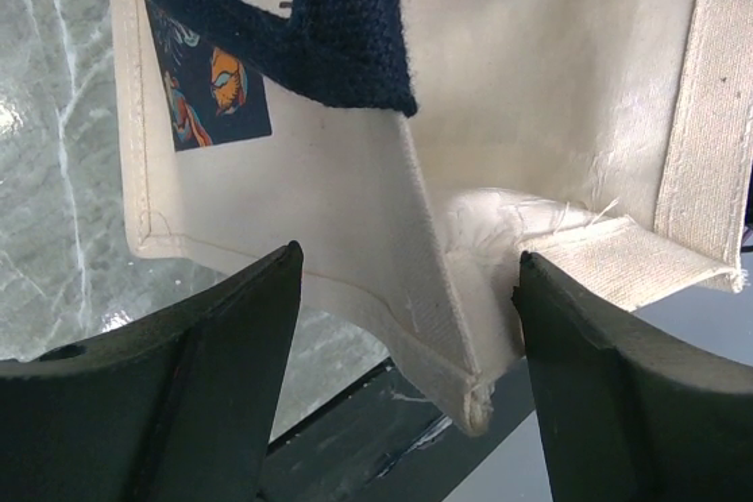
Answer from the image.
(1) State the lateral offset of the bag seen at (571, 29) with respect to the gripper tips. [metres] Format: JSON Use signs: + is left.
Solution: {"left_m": -0.069}
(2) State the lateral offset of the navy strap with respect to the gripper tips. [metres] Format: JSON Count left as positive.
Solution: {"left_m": 0.009}
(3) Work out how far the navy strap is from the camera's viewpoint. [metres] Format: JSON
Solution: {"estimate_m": 0.084}
